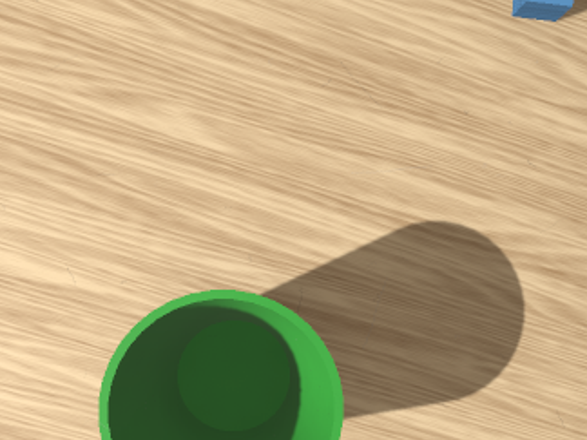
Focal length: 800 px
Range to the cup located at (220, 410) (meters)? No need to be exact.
0.35 meters
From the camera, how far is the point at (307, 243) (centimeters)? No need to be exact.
36 centimeters
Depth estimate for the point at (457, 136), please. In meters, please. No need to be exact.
0.37 meters
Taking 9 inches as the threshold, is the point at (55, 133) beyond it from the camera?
Yes
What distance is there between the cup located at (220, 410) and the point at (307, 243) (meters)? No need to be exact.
0.08 meters
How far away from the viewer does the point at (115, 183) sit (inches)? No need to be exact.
14 inches
